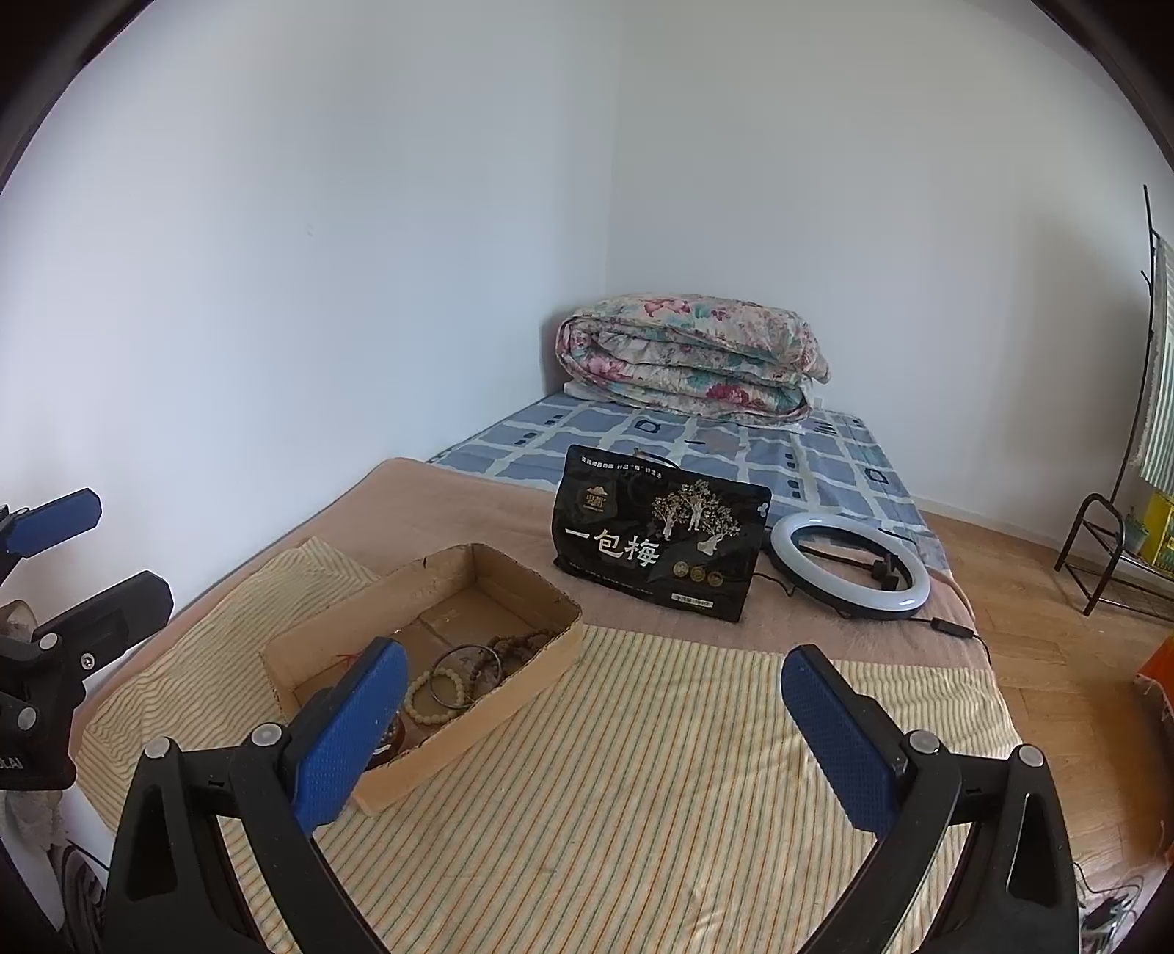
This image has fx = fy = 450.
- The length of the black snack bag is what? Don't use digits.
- twenty-three centimetres
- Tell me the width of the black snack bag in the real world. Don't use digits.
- fifteen centimetres
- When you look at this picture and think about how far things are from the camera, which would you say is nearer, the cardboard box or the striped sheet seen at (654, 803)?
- the striped sheet
